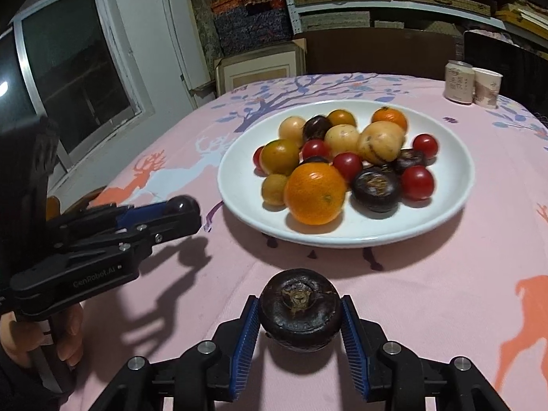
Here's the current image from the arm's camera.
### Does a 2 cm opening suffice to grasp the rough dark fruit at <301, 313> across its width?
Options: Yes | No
No

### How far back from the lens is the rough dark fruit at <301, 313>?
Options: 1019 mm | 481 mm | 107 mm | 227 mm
107 mm

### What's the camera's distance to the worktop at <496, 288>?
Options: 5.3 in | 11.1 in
5.3 in

